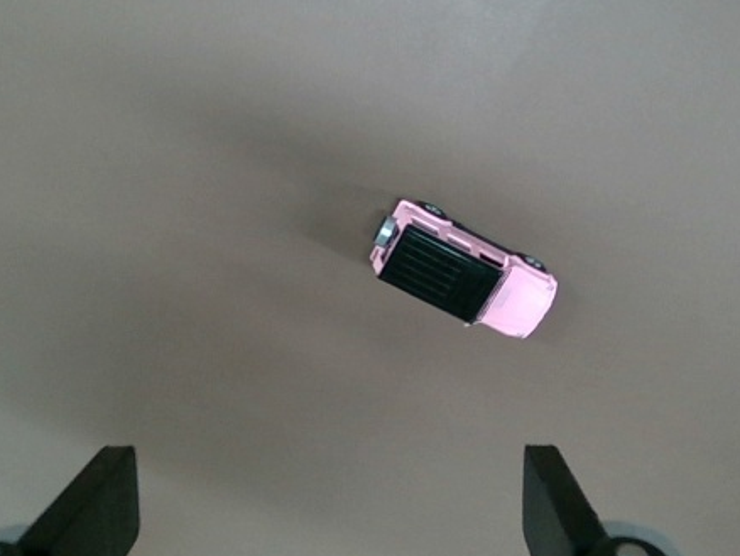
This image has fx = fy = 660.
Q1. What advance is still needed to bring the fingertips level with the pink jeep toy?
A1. 259 millimetres forward.

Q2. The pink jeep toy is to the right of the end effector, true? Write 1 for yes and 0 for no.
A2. 1

